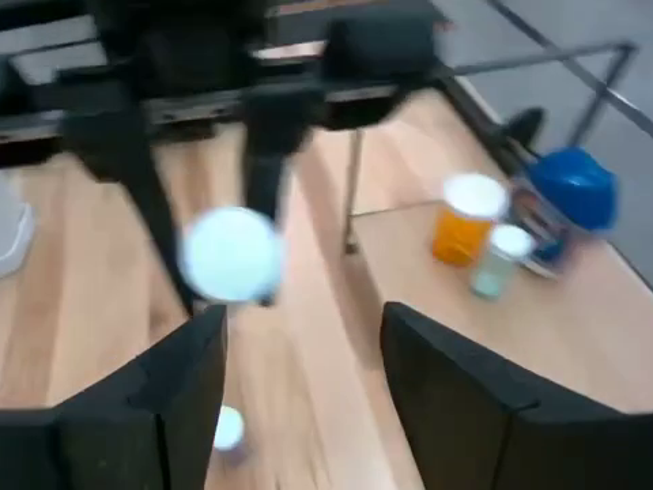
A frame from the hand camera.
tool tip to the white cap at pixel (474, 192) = 11 inches.
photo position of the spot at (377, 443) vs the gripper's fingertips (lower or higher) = Lower.
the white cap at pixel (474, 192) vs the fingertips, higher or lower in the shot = Higher.
